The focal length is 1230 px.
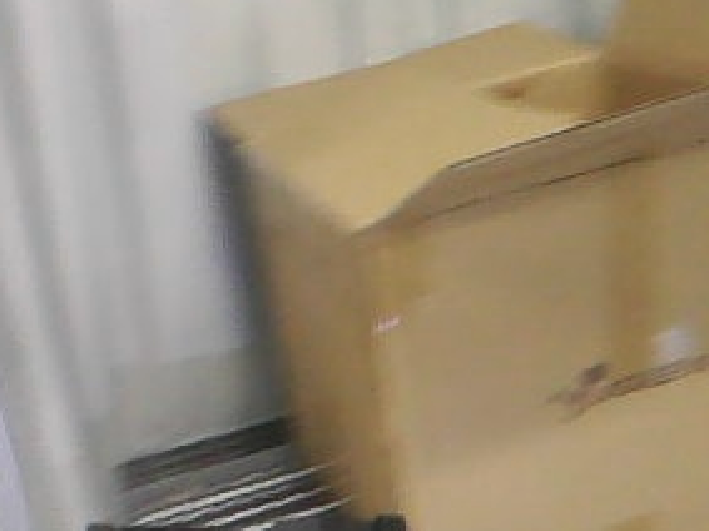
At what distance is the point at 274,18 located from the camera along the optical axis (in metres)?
1.67

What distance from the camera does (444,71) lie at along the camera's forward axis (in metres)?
1.62

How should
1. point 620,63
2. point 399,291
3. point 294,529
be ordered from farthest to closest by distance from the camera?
point 620,63 → point 399,291 → point 294,529

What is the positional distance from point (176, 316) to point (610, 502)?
2.400 ft

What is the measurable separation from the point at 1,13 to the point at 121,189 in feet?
0.96

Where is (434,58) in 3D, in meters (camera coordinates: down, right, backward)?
(-0.280, 0.107, -1.693)

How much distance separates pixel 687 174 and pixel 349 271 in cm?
32.2

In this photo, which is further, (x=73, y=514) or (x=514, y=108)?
(x=73, y=514)

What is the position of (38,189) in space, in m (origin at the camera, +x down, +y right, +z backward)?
(-0.100, -0.408, -1.574)

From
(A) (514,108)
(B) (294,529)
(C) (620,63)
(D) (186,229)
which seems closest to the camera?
(B) (294,529)

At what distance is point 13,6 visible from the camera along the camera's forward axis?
4.954 ft

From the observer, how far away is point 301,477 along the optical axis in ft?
5.33

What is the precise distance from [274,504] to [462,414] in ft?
1.49

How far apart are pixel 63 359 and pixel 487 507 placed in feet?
2.23

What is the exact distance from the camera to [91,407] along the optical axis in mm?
1720

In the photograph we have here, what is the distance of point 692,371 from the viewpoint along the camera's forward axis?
1.25m

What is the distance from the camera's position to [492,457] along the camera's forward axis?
47.33 inches

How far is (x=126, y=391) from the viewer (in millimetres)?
1772

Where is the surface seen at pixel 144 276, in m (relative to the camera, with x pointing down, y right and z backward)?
(0.015, -0.297, -1.723)

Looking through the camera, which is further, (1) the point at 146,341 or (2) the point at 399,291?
(1) the point at 146,341

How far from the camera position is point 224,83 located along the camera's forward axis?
5.492 ft

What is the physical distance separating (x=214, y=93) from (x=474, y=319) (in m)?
0.67

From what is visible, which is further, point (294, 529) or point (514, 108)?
point (514, 108)
